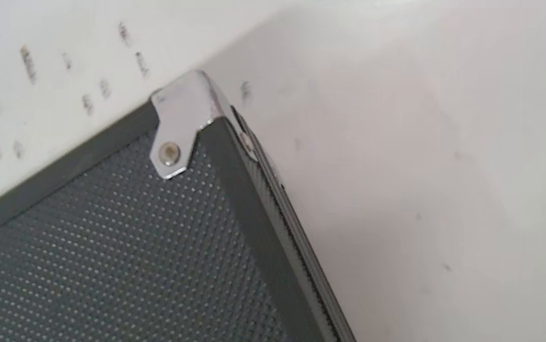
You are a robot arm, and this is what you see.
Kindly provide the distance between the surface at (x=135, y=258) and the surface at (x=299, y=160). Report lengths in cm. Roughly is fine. 9 cm.
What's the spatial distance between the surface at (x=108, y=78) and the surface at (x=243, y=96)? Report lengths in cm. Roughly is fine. 7 cm.
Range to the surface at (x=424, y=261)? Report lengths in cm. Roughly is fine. 15 cm.
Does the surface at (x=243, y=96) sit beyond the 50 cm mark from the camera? Nope.
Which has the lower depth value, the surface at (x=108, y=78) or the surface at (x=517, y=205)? The surface at (x=517, y=205).
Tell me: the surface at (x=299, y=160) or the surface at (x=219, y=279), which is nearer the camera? The surface at (x=219, y=279).
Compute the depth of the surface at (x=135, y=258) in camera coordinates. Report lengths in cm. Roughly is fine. 11 cm.
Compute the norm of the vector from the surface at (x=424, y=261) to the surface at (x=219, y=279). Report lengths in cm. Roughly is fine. 9 cm.
